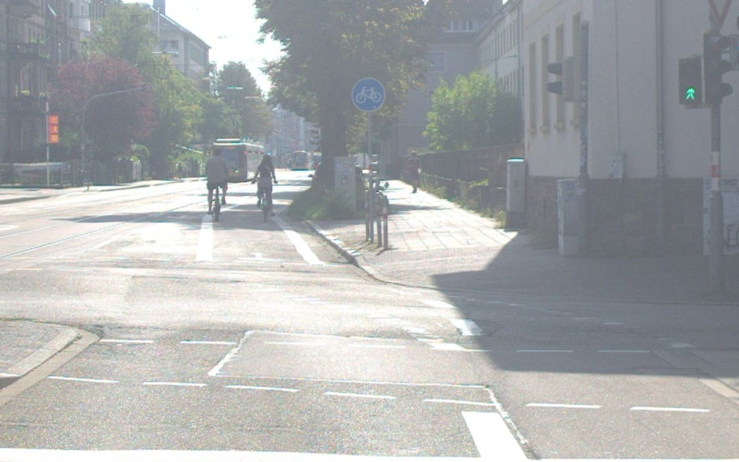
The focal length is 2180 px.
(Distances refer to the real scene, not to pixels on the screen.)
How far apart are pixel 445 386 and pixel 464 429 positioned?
263 centimetres

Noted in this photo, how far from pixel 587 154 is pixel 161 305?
42.9 ft

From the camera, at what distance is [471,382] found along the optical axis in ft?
52.4

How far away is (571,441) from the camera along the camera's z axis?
41.4 ft

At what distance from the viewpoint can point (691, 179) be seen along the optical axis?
1181 inches

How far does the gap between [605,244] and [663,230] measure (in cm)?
85

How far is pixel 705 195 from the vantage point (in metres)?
30.0

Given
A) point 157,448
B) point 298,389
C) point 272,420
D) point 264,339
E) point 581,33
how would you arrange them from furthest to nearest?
point 581,33
point 264,339
point 298,389
point 272,420
point 157,448

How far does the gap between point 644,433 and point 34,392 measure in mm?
4187

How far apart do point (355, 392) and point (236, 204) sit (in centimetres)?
3860

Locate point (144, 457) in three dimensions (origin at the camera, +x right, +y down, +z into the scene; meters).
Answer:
(-1.18, 1.18, 11.43)

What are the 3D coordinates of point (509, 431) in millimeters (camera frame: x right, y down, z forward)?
(836, 1183, 13009)

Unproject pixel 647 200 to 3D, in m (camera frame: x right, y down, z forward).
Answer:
(3.86, -0.42, 30.22)

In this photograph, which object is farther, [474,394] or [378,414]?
[474,394]

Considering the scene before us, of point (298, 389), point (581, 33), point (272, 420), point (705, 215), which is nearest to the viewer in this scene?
point (272, 420)

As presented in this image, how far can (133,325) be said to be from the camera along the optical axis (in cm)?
1959

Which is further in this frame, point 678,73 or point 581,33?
point 581,33

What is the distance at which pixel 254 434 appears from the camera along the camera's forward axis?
40.7ft

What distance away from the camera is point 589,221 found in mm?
30960

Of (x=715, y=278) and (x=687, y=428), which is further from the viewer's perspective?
(x=715, y=278)

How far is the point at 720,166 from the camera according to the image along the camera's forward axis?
29944mm

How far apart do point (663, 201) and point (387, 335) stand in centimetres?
1135

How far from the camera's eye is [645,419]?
1371cm
